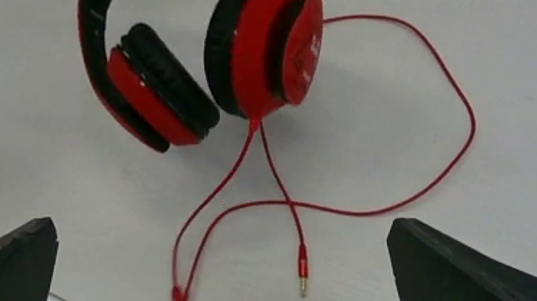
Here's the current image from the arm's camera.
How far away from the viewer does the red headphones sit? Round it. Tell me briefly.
I'd say 33 cm.
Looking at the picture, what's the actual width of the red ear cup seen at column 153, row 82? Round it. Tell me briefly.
4 cm
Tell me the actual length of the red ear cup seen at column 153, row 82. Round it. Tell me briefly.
8 cm.
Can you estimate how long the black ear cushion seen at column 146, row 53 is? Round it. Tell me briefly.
I'd guess 8 cm.
